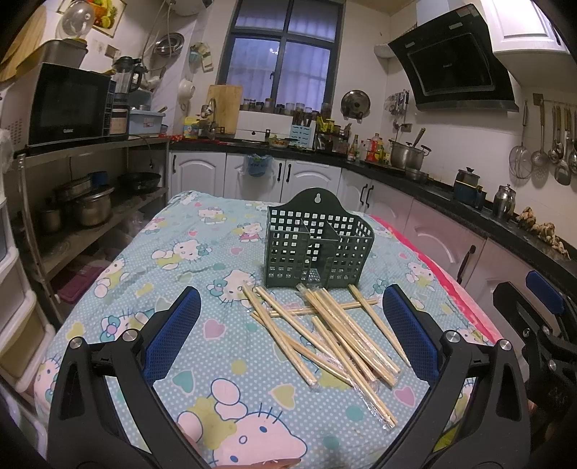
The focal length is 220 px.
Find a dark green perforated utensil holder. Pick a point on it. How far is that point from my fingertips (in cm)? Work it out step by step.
Where the fingertips would meet: at (287, 287), depth ≈ 13.1 cm
Dark green perforated utensil holder: at (315, 241), depth ≈ 34.0 cm
Ahead = object depth − fingertip depth = 34.0 − 13.1 = 20.9 cm
Right of the fingertips ≈ 4.3 cm
Down from the fingertips ≈ -1.6 cm
Total distance = √(ahead² + right² + down²) = √(20.9² + 4.3² + (-1.6)²) = 21.4 cm
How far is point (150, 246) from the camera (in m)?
0.412
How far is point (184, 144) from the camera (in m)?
1.327
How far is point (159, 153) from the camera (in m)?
1.299
